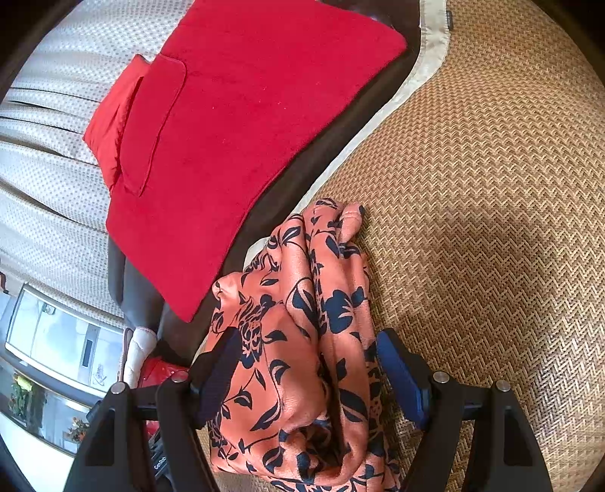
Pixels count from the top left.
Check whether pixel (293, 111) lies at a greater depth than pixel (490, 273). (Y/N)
Y
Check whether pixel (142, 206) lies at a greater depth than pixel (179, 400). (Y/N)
Y
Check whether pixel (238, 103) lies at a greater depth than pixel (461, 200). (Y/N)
Y
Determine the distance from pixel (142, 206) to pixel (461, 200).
71.1 centimeters
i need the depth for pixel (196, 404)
6.6 centimeters
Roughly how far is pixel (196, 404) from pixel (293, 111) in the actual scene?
42.3 centimeters
